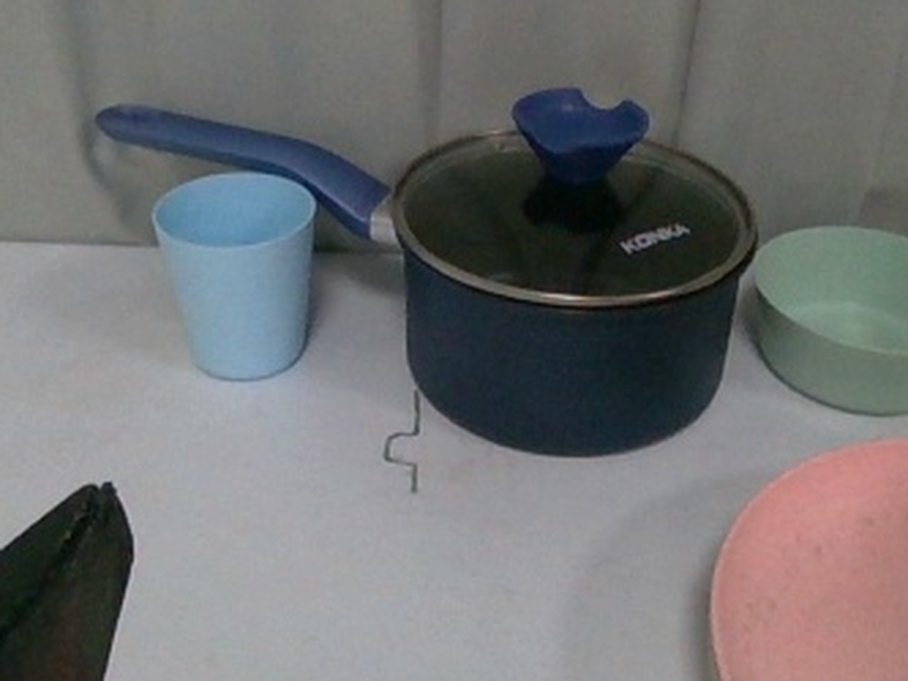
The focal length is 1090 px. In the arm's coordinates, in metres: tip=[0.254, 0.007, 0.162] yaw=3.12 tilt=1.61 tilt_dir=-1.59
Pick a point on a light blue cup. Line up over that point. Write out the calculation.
Light blue cup: at (252, 265)
Spot straight below the gripper: below the picture
Gap right in the picture ≈ -0.093 m
Gap up in the picture ≈ 0.358 m
Picture right, in the arm's axes = (cos(yaw), sin(yaw)) = (cos(3.12), sin(3.12)) = (-1.000, 0.022)
Picture up, in the arm's axes = (-sin(yaw), cos(yaw)) = (-0.022, -1.000)
Move = gap right × picture right + gap up × picture up = -0.093 × (-1.000, 0.022) + 0.358 × (-0.022, -1.000) = (0.085, -0.360) m
Goal = tip + move = (0.254, 0.007) + (0.085, -0.360) = (0.339, -0.353) m
Distance to move = √(0.085² + (-0.360)²) = 0.370 m
Lined up before moving (within 0.02 m)? 0.370 ≥ 0.02, so no
